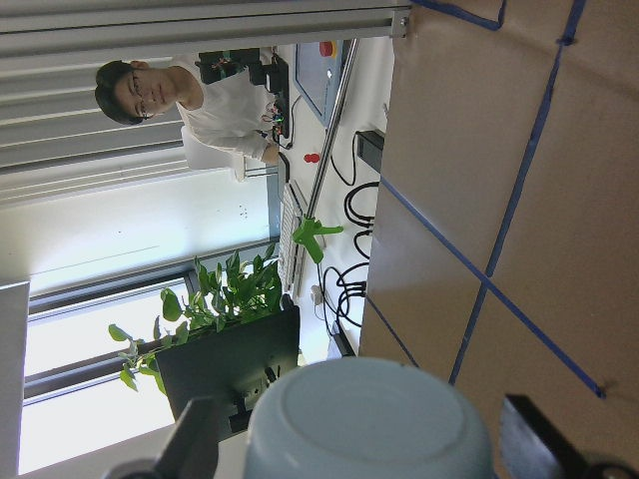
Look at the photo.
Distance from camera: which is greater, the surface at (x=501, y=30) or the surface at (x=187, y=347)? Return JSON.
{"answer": "surface at (x=187, y=347)"}
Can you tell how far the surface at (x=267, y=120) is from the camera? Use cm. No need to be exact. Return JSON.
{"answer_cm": 162}
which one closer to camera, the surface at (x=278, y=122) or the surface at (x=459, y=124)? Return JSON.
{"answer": "surface at (x=459, y=124)"}
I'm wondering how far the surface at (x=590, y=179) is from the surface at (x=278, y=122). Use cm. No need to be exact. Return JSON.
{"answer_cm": 98}
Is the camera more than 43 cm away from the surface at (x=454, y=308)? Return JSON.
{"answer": true}
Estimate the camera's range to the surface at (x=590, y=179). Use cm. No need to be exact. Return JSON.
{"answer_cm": 37}
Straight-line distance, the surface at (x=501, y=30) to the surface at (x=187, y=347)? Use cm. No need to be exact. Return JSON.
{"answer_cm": 79}
